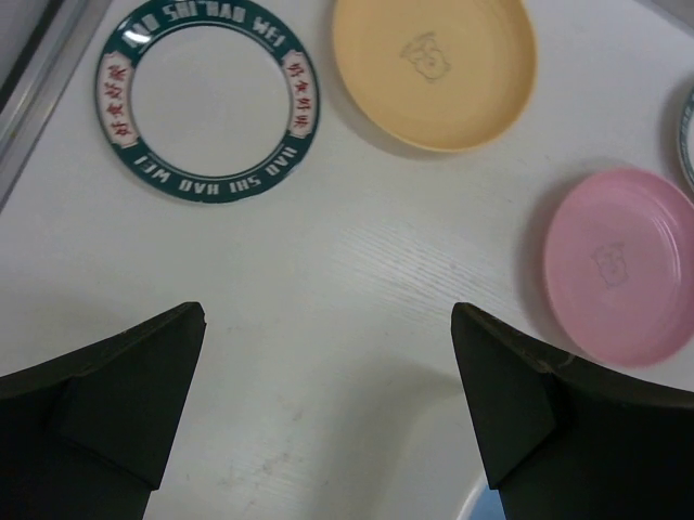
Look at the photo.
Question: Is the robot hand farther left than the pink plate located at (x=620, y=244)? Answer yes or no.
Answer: yes

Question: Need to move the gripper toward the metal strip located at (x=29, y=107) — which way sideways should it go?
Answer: left

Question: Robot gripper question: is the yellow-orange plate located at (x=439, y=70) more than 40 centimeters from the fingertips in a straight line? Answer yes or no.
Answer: no

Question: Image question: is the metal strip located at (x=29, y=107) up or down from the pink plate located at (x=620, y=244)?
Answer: up

